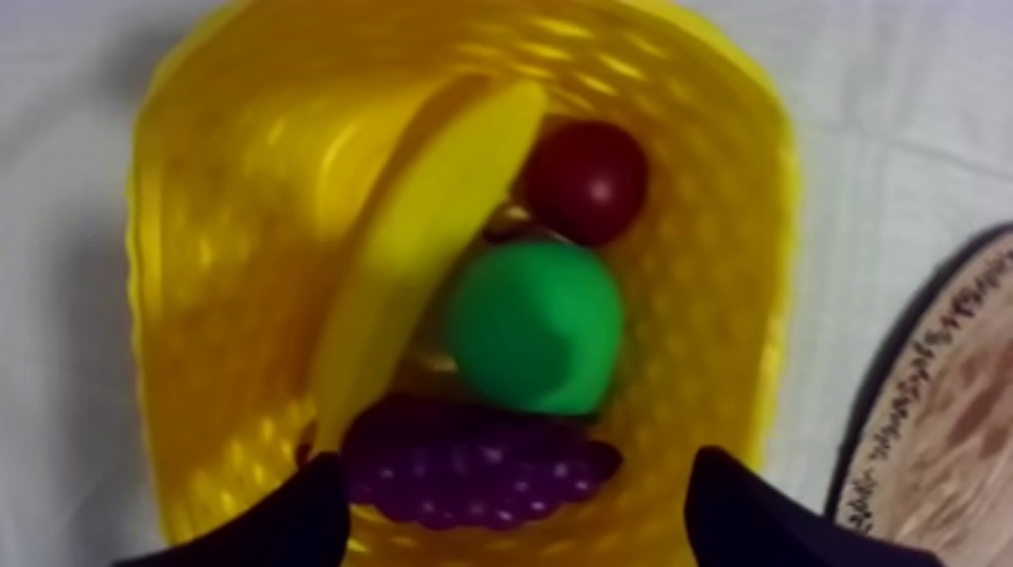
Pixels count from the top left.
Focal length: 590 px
Q1. Can you estimate how wide the green pear actually is? Roughly is fine.
A1. Approximately 69 millimeters

Q2. Compute the depth of the green pear in camera coordinates. Roughly is fine.
A2. Approximately 209 millimeters

Q3. Which is farther out, the banana or the yellow basket?
A3. The banana

Q4. the small red fruit how wide
Roughly is fine.
A4. Approximately 47 millimeters

Q5. Compute the depth of the small red fruit in camera coordinates. Roughly is fine.
A5. Approximately 214 millimeters

